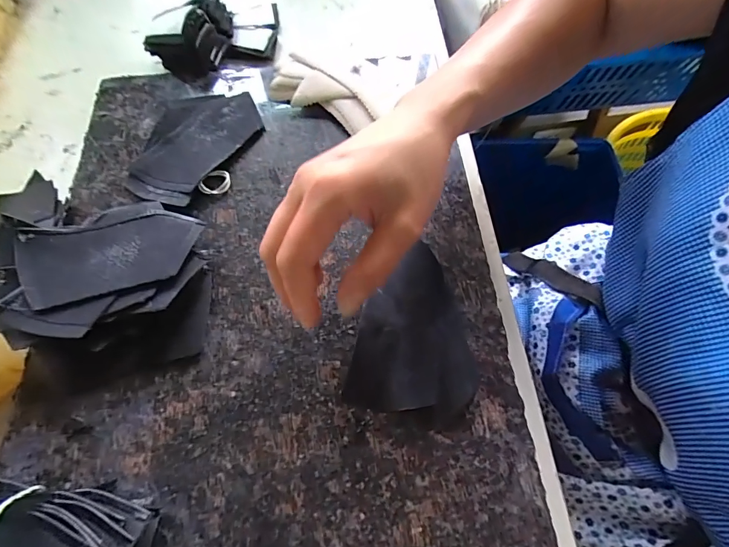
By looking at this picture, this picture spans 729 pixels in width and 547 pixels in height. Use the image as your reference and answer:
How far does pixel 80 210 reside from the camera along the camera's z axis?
323mm

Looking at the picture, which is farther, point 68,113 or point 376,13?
point 376,13

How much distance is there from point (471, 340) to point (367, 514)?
0.442 ft

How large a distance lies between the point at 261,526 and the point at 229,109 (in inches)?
13.75

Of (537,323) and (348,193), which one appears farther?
(537,323)

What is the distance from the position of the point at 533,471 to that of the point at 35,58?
2.217 ft

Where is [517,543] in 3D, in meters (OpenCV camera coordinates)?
(0.091, 0.162, 0.246)

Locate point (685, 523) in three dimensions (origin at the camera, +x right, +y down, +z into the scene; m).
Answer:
(0.242, 0.188, 0.316)

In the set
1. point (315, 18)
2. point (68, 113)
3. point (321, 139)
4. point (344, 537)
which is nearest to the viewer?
point (344, 537)

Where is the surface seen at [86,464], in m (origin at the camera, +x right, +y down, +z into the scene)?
(-0.187, 0.127, 0.252)

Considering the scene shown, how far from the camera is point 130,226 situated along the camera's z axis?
28.5cm

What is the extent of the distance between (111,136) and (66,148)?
70mm

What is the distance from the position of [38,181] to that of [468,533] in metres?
0.438

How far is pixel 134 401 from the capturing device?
26.7 centimetres

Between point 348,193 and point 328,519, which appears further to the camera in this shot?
point 328,519

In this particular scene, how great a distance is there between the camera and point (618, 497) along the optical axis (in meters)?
0.332

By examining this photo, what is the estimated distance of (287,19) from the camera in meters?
0.457

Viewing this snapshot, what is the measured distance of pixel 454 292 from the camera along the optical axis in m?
0.306

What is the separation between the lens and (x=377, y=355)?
28.2 cm

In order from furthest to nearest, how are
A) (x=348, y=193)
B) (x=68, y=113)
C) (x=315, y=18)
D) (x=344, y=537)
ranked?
1. (x=315, y=18)
2. (x=68, y=113)
3. (x=344, y=537)
4. (x=348, y=193)

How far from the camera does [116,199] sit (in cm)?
32.8

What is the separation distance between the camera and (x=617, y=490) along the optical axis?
33.3 centimetres

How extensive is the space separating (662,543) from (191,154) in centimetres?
50.2
